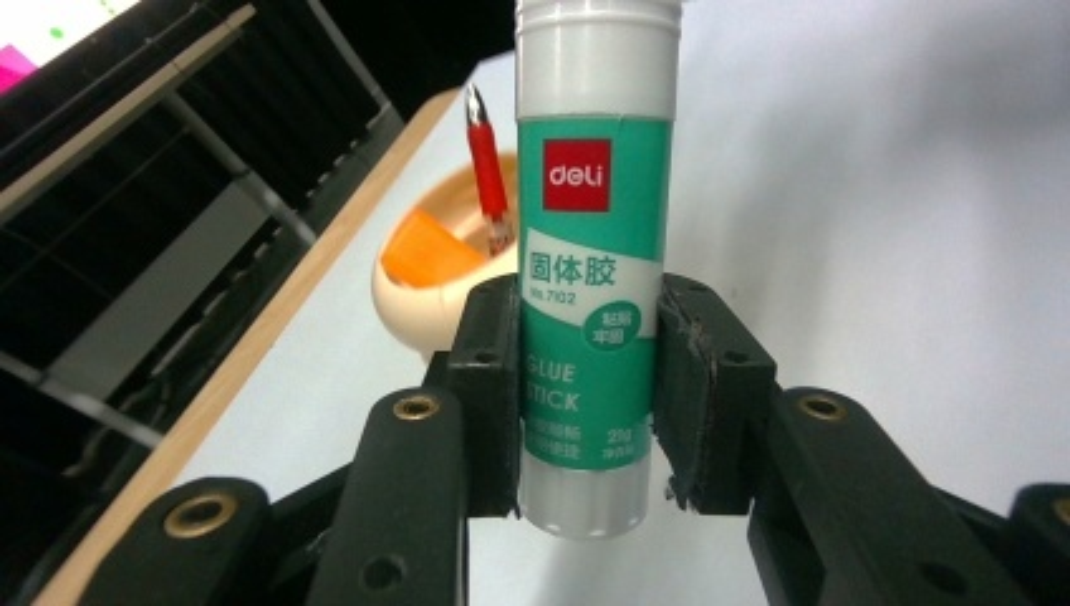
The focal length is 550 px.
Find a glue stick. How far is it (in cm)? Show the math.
Pixel: (596, 44)
Endpoints: (521, 268), (659, 268)
Size in the image = 659 − 521 = 138 px
Actual size ≈ 2.1 cm
Distance from the camera = focal length × actual size ÷ size in the image = 550 × 2.1 ÷ 138 = 8.4 cm
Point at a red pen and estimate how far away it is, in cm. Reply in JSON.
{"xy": [480, 132], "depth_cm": 22.7}
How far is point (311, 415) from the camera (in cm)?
34.6
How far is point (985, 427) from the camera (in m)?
0.179
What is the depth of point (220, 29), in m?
1.267
